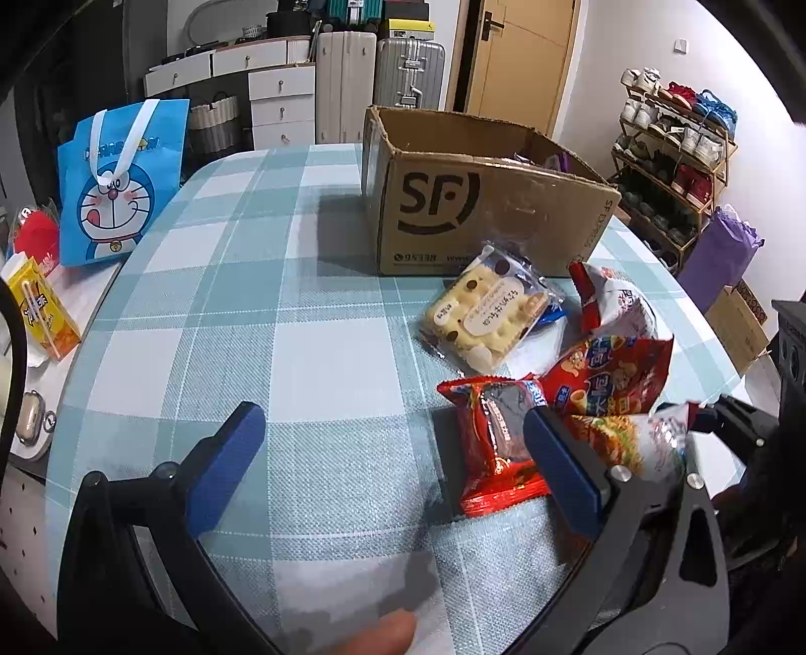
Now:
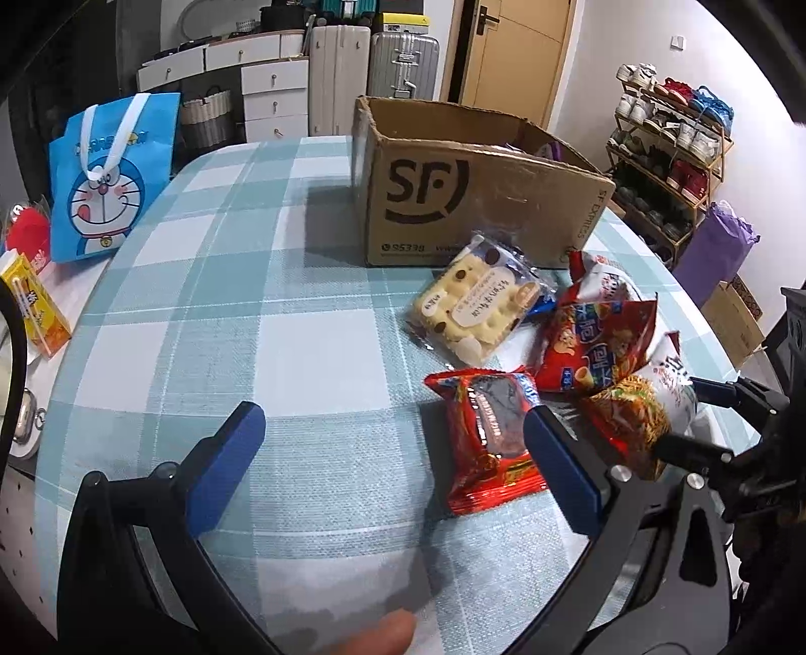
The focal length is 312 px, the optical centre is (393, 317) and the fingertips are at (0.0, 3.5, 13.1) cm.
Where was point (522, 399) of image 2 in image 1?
[530, 404]
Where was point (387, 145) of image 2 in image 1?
[401, 158]
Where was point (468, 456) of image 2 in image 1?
[479, 461]
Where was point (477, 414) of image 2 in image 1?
[488, 420]
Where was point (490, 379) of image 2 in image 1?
[501, 386]
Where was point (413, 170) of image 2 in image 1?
[426, 183]
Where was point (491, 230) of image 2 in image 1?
[501, 240]
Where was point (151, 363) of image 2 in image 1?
[165, 369]
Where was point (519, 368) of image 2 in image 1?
[528, 376]
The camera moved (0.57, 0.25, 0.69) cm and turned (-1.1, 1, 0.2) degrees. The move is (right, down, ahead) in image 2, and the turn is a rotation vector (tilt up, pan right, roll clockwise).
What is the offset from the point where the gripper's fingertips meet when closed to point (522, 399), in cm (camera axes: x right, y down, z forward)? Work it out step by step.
Same point in image 1: (530, 404)
Lens distortion: too large to triangulate
Estimated depth: about 17.9 cm
Right of the camera: about 8.1 cm
Down from the camera: about 5.2 cm
Offset = (right, down, depth) - fingertips = (8.1, 5.2, 17.9) - (0.0, 3.5, 13.1) = (8.1, 1.7, 4.8) cm
Is that point where the fingertips would close? no
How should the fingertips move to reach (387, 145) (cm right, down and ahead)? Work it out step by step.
Same point in image 1: (401, 158)
Lens distortion: too large to triangulate
Estimated depth: about 20.5 cm
Right of the camera: about -0.5 cm
Down from the camera: about -12.7 cm
Offset = (right, down, depth) - fingertips = (-0.5, -12.7, 20.5) - (0.0, 3.5, 13.1) = (-0.5, -16.2, 7.4) cm
Is that point where the fingertips would close? no
